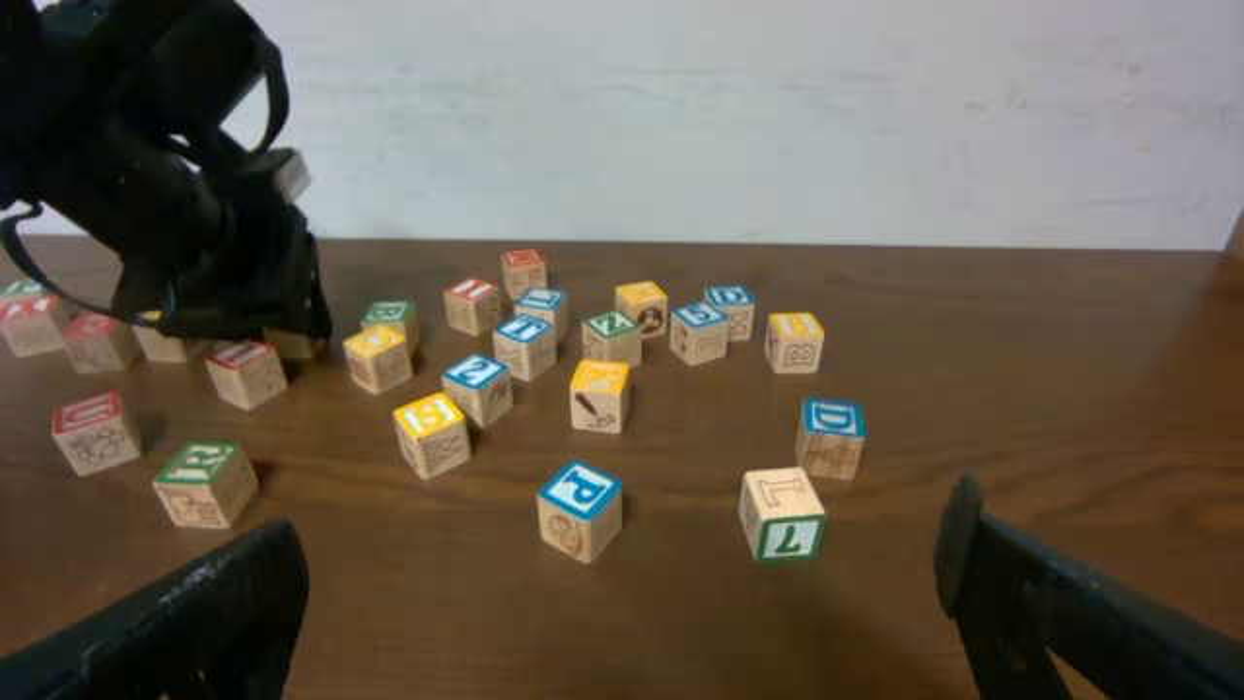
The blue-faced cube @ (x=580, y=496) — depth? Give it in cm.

28.8 cm.

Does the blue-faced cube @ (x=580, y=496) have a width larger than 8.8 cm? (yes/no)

No.

